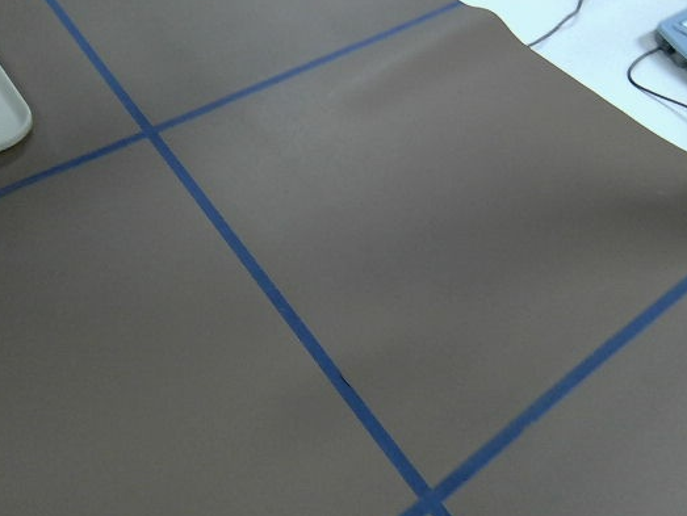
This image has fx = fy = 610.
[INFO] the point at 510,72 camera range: 63.3 cm
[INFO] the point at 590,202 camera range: 53.0 cm
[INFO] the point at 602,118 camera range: 59.5 cm
